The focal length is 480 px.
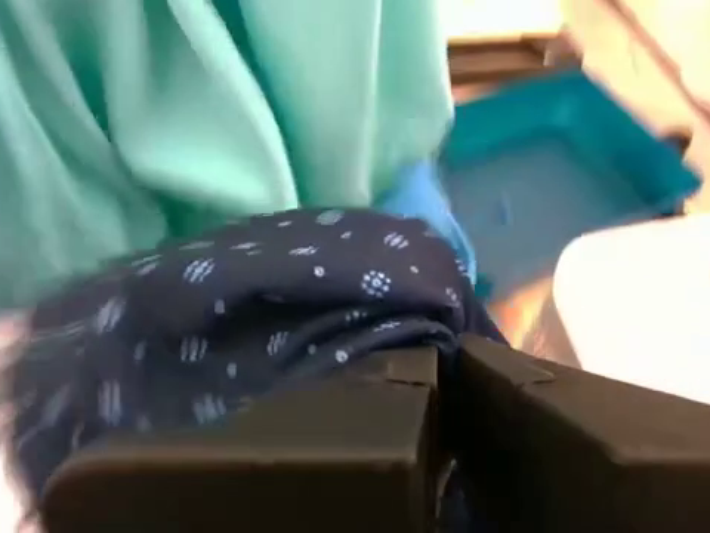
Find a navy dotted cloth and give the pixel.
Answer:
[259, 302]

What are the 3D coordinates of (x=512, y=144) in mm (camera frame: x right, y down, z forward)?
(176, -136, 523)

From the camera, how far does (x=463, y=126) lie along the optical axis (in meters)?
0.497

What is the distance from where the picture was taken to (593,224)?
1.524 feet

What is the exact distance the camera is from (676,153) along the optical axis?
18.51 inches

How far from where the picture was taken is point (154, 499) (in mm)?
39

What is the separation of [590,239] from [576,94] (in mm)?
430

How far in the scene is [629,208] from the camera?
1.569ft

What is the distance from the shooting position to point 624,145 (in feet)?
1.641

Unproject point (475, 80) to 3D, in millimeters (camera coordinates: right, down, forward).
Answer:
(152, -233, 591)

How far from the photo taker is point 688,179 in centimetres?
46.0

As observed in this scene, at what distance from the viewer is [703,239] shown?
0.199m
